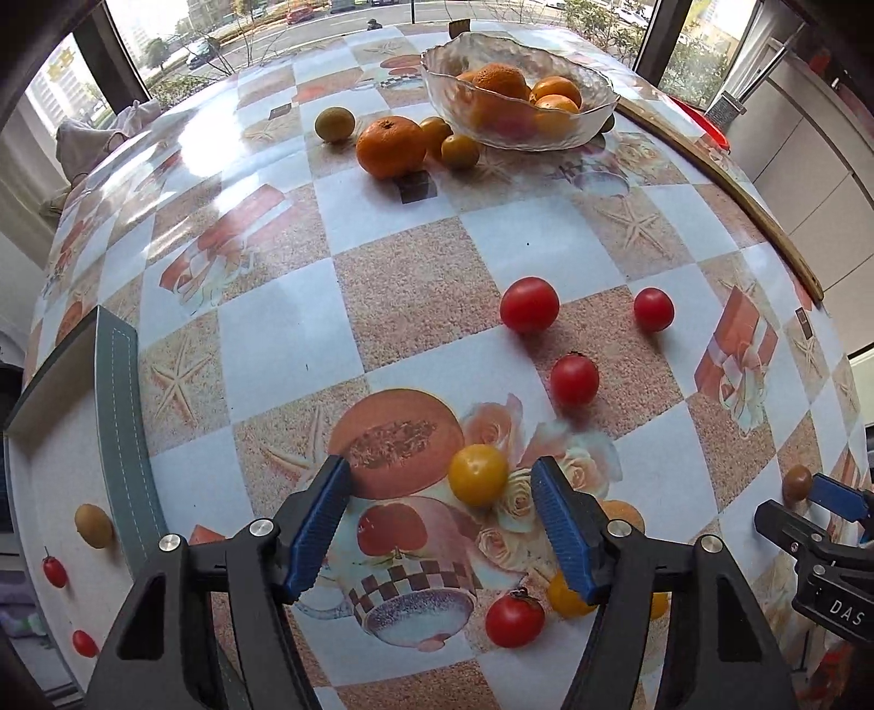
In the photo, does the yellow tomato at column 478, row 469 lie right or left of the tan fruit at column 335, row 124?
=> right
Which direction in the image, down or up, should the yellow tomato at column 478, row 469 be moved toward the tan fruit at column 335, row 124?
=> up
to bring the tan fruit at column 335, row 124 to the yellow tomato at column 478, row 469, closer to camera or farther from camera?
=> closer
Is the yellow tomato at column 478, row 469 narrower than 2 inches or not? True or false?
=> true
